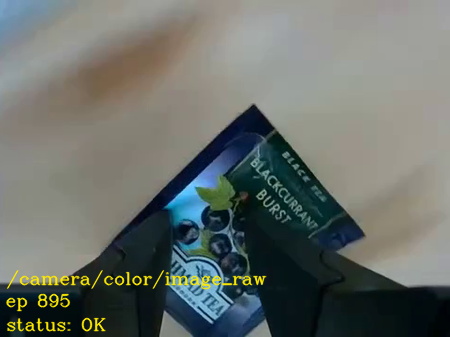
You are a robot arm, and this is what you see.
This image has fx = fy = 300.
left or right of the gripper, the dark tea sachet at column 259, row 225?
Right.
